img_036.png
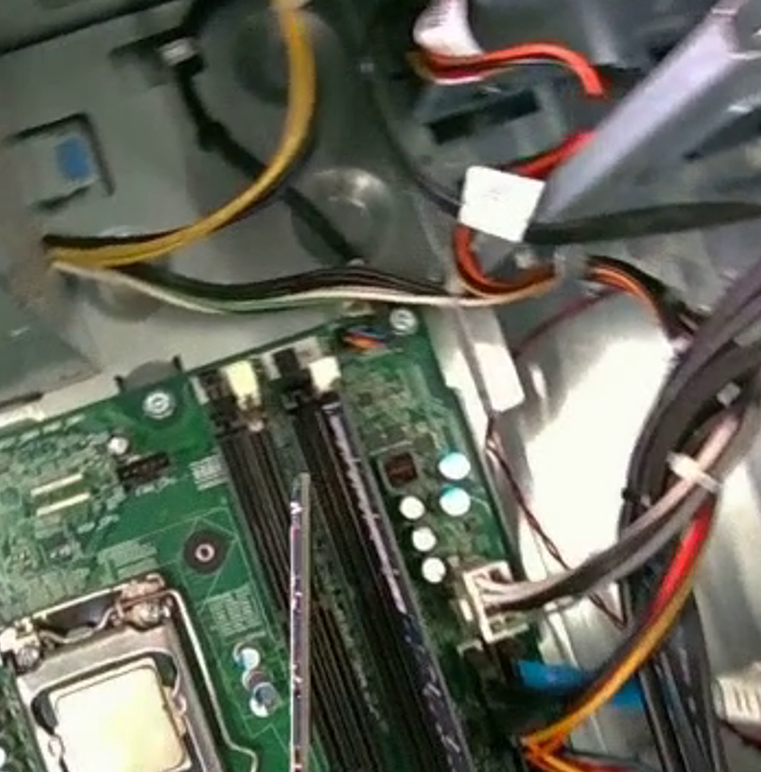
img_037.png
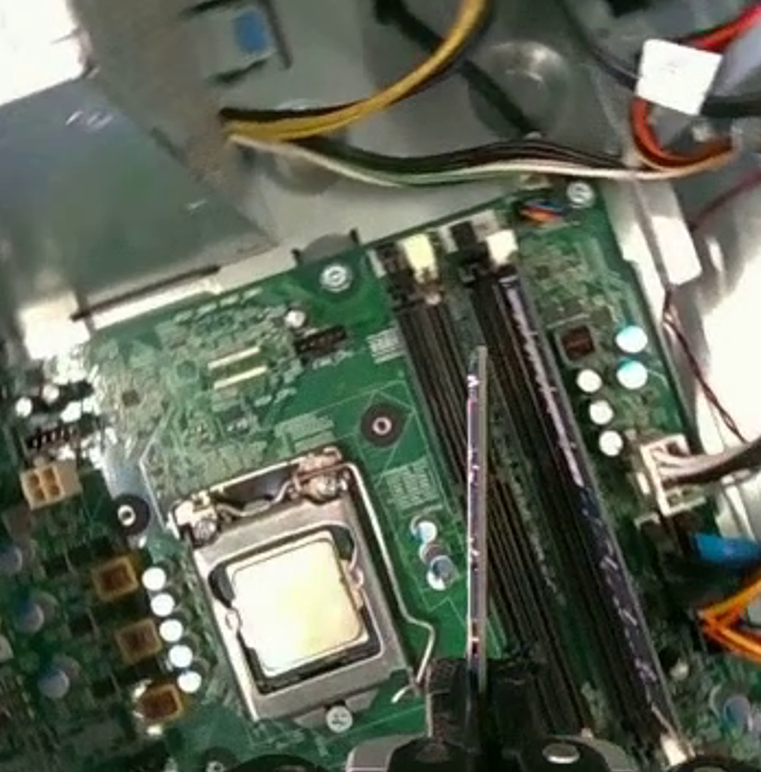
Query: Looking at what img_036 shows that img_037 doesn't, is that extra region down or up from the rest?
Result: Up.
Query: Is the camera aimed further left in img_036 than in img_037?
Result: No.
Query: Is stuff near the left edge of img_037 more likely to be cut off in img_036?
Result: Yes.
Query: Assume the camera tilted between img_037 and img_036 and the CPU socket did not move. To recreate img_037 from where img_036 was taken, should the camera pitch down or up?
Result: Down.
